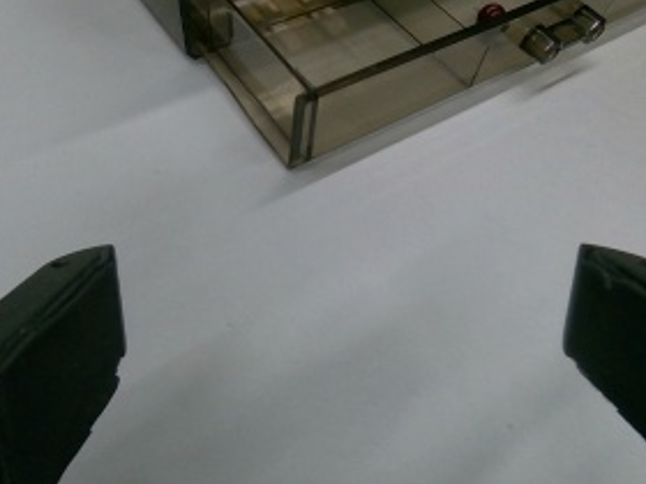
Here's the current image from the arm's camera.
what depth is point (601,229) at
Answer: 16.0 centimetres.
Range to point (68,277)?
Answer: 7.2 centimetres.
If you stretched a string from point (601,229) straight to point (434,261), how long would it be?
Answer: 5.6 centimetres.
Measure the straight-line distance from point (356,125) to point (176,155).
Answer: 5.9 centimetres.
